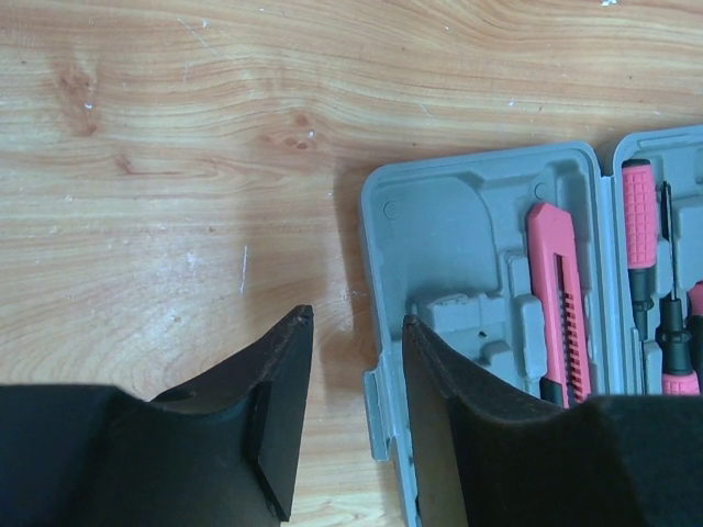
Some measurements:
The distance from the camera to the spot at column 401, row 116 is 20.6 cm.
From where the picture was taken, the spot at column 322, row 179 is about 20.1 cm away.
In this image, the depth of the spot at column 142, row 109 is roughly 17.9 cm.
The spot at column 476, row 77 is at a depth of 21.3 cm.
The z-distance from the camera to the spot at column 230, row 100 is 18.7 cm.
